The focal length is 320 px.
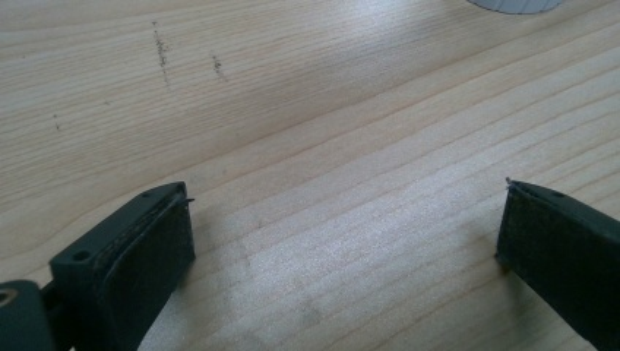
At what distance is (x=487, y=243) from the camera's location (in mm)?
97

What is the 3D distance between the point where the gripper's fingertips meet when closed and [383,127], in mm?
31

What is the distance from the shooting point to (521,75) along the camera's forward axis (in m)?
0.127

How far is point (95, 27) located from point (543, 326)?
20.4 centimetres

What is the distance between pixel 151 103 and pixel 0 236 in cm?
6.5

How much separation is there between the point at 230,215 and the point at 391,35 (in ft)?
0.336

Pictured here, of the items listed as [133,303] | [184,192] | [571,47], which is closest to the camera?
[133,303]

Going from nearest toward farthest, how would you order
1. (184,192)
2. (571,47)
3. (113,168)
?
(184,192), (113,168), (571,47)

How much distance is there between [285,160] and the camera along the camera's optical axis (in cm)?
11.2

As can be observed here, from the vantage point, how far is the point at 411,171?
0.109 m

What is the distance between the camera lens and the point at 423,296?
0.091m

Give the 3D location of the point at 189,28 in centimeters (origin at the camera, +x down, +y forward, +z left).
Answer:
(-6.7, 14.3, 5.5)

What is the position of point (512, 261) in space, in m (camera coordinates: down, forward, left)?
(0.024, 0.088, -0.057)

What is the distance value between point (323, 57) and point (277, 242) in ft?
0.262

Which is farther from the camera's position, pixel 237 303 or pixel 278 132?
pixel 278 132

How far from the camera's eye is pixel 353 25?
0.464ft

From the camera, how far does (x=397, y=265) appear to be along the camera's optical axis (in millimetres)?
95

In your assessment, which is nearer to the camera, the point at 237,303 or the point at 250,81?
the point at 237,303

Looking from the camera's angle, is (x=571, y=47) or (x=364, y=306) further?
(x=571, y=47)

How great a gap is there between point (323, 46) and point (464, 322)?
11.4 cm

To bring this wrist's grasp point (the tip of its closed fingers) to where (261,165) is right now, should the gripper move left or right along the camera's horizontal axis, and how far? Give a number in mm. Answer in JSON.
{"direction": "left", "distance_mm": 27}

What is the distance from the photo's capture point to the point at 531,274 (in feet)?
0.250

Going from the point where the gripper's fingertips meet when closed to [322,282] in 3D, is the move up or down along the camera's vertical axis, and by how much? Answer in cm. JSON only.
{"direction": "down", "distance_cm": 2.4}

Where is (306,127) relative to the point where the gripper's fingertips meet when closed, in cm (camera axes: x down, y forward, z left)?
(-2.5, 0.4, 1.1)

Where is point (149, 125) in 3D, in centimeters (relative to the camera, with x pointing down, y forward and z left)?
(-1.9, 11.9, 6.1)

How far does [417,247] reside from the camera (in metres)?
0.097

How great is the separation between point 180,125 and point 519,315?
12.6 cm
